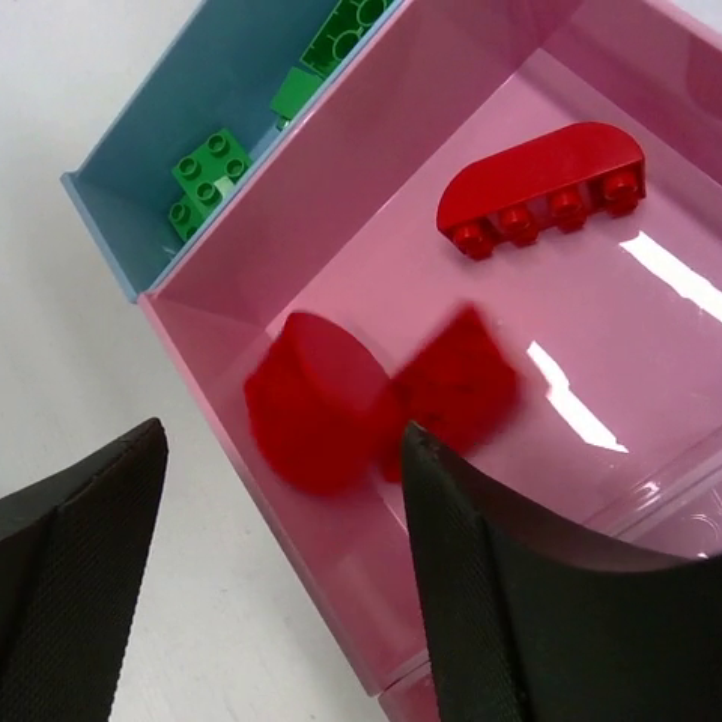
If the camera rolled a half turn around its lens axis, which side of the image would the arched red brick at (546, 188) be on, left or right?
left
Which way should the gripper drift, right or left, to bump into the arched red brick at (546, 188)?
right
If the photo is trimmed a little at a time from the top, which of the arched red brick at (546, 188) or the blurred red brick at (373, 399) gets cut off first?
the arched red brick
